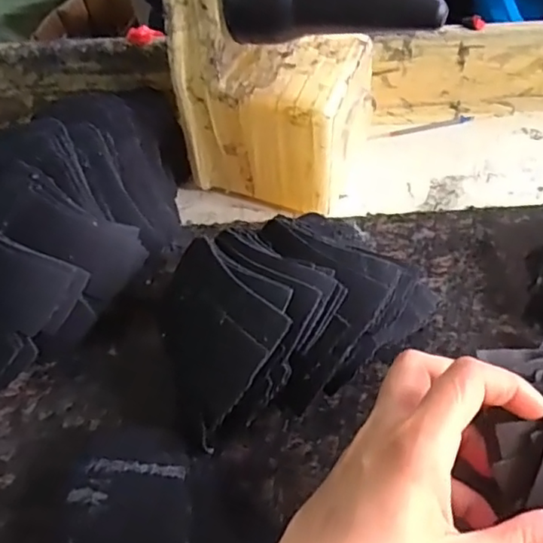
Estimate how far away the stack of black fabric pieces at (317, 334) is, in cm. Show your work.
Edge pixels: (182, 400), (435, 294)
Actual size ≈ 16.4 cm
Size in pixels = √((435 - 182)² + (400 - 294)²) = 274 px
Focal length ≈ 590 px
Distance = focal length · actual size / size in pixels = 590 · 16.4 / 274 = 35.3 cm
